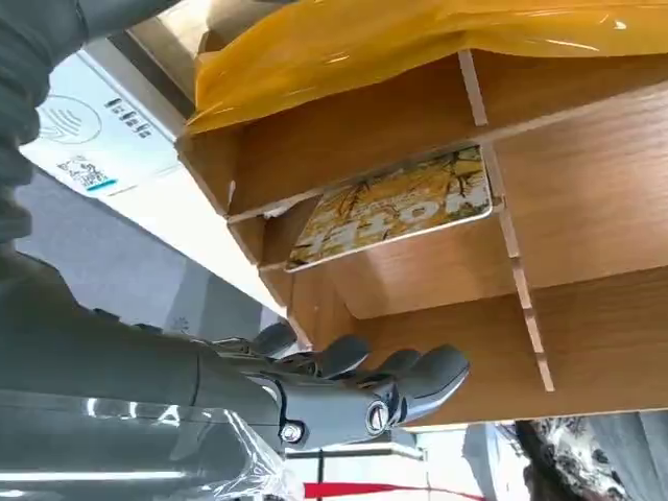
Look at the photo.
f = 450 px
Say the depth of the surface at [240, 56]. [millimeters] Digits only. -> 161
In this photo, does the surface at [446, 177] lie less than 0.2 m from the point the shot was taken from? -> Yes
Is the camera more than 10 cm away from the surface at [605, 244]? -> Yes
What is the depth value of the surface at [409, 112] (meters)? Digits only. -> 0.152
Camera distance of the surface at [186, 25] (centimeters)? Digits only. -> 18.7
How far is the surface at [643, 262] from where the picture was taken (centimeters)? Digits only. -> 20.5
